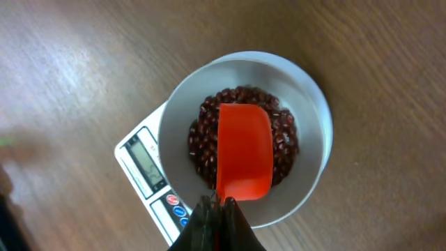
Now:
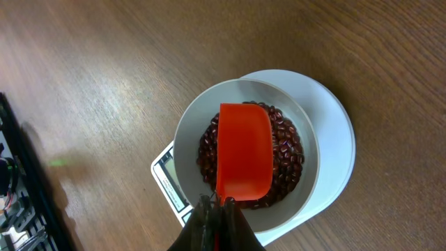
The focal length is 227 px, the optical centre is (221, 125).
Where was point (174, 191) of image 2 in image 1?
[142, 177]
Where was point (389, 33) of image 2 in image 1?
[372, 24]
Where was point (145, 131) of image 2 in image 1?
[108, 110]
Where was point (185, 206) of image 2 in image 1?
[153, 192]
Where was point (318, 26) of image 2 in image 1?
[304, 9]
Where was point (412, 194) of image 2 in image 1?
[377, 183]
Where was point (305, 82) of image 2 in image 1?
[289, 68]
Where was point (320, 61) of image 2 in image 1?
[303, 47]
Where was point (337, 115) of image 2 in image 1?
[319, 104]
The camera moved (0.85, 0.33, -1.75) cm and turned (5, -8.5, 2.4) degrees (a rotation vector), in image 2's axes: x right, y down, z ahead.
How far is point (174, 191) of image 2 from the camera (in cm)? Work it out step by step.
Match in image 1: (142, 177)
Lens distortion: small
Corrected for the turn = (142, 177) rotated by (-5, 8.5, -2.4) degrees = (179, 198)
Shift in y = 198 − 191 = 7 px, too small to triangulate
Depth ≈ 27.9 cm
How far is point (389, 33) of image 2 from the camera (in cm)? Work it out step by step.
Match in image 1: (372, 24)
Lens distortion: small
Corrected for the turn = (372, 24) rotated by (-5, 8.5, -2.4) degrees = (414, 29)
Shift in x = 414 − 389 = 25 px
Pixels from centre = 414 − 221 = 193 px
Depth = (focal length × move right − pixels from centre × move ahead) / shift = (227 × 0.85 − 193 × (-1.75)) / 25 = (192.95 − (-337.75)) / 25 = 530.7 / 25 = 21.2 cm
